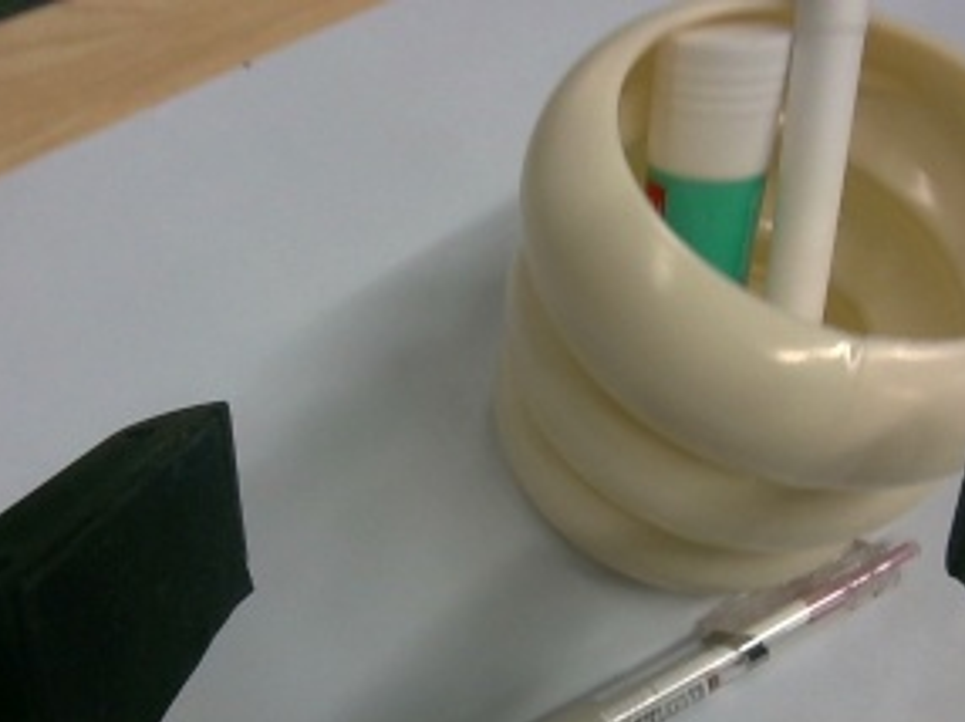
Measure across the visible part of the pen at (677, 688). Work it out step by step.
Actual size ≈ 1.3 cm
Endpoints: (658, 656), (689, 708)
Apparent size = sqrt((689 - 658)^2 + (708 - 656)^2) = 61 px
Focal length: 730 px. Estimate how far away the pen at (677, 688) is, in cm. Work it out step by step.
Distance = focal length * actual size / apparent size = 730 * 1.3 / 61 = 15.6 cm
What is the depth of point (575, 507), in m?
0.17
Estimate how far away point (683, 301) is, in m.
0.11
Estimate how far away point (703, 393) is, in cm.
11.2
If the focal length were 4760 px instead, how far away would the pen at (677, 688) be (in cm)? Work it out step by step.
Distance = focal length * actual size / apparent size = 4760 * 1.3 / 61 = 101.4 cm
